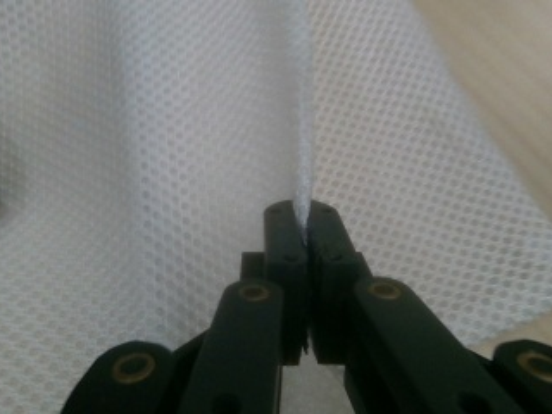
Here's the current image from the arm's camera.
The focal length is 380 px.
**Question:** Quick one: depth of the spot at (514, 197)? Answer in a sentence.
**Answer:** That's 138 millimeters.

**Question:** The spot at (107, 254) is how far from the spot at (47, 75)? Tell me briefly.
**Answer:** About 87 millimeters.

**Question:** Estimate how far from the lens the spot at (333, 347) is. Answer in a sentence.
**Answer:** I'd estimate 79 millimeters.

